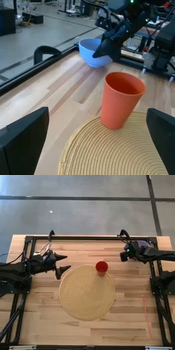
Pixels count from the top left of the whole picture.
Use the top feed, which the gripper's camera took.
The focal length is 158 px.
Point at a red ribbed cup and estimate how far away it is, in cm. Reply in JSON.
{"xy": [123, 99], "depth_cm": 29.5}
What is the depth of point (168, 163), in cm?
8.4
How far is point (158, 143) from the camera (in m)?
0.09
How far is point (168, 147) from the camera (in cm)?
8.4
